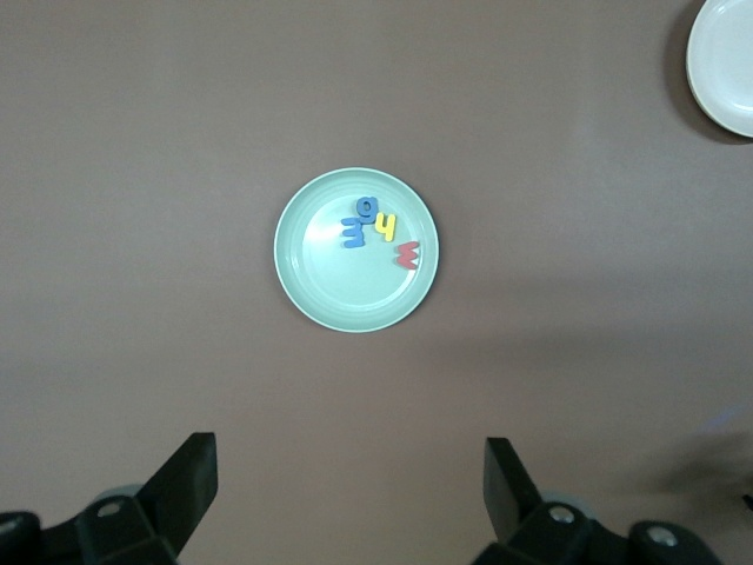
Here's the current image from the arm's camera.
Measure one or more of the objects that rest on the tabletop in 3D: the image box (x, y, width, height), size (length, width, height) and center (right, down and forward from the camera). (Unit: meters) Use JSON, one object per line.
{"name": "mint green plate", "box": [274, 168, 165, 165], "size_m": [0.196, 0.195, 0.021], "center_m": [-0.025, -0.039, 0.570]}

